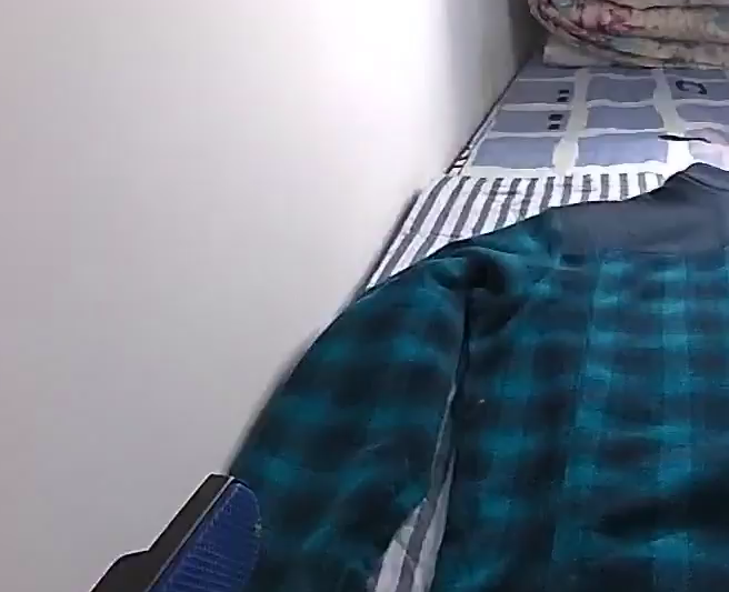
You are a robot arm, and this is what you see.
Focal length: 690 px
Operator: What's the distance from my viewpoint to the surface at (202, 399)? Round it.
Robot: around 44 cm
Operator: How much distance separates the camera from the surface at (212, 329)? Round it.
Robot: around 45 cm
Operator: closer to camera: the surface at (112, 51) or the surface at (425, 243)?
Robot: the surface at (112, 51)
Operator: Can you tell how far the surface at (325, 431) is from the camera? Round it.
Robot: around 46 cm
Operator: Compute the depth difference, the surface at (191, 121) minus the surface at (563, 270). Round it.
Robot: around -15 cm
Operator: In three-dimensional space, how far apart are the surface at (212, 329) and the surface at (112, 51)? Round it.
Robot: around 19 cm
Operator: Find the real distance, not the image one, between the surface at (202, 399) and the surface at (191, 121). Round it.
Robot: around 18 cm
